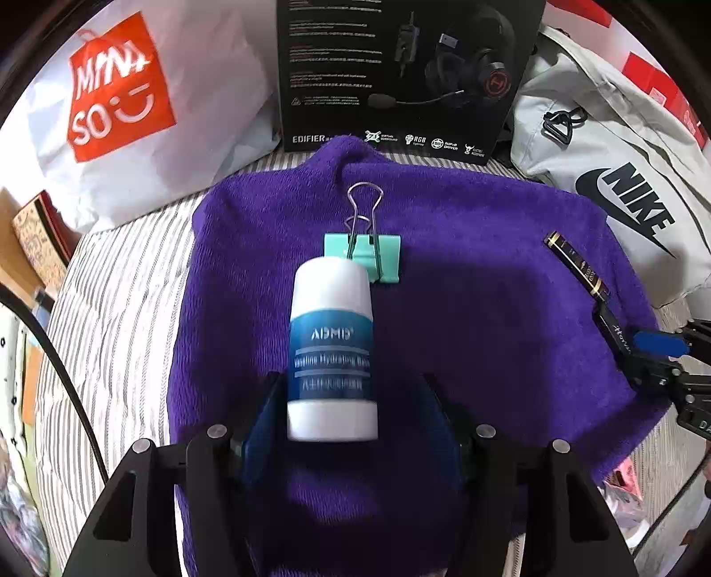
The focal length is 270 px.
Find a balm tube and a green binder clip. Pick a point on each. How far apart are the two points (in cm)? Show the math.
Balm tube: pixel (331, 350), depth ≈ 9.9 cm
Green binder clip: pixel (373, 257), depth ≈ 14.6 cm
Offset in the image plane ≈ 4.7 cm
Depth offset = 14.6 − 9.9 = 4.7 cm
Straight-line distance = √(offset in the image plane² + depth offset²) = √(4.7² + 4.7²) = 6.6 cm
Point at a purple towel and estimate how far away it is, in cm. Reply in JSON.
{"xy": [480, 310], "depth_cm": 15.0}
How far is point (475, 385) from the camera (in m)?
0.129
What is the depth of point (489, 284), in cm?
15.9
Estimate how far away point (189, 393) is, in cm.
8.9
